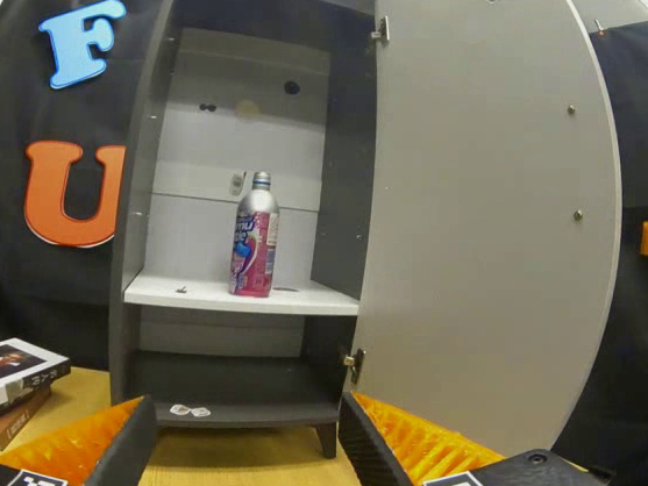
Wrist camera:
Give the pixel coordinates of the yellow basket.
I can't see the yellow basket here.
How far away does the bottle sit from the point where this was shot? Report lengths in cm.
Close to 49.1 centimetres.
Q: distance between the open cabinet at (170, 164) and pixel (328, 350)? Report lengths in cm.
I'd say 49.1 centimetres.
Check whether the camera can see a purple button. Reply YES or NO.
NO
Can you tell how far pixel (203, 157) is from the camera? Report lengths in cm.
Around 67.9 centimetres.
